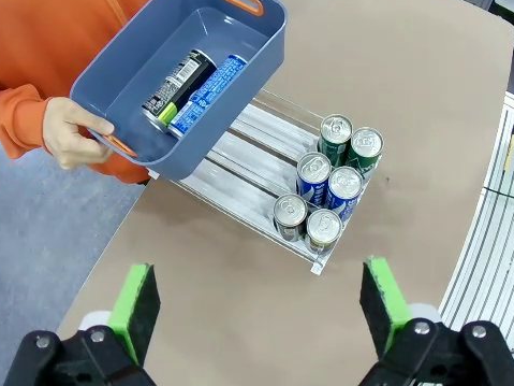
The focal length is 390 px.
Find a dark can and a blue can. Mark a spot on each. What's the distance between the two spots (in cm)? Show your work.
Dark can: at (192, 72), depth ≈ 50.6 cm
Blue can: at (346, 183), depth ≈ 56.1 cm
Gap across the image ≈ 26.6 cm
Depth gap = 56.1 - 50.6 = 5.5 cm
Distance = sqrt(gap across the image^2 + depth gap^2) = sqrt(26.6^2 + 5.5^2) = 27.2 cm
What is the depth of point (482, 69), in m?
0.789
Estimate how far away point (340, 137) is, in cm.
59.2
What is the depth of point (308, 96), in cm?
79.3
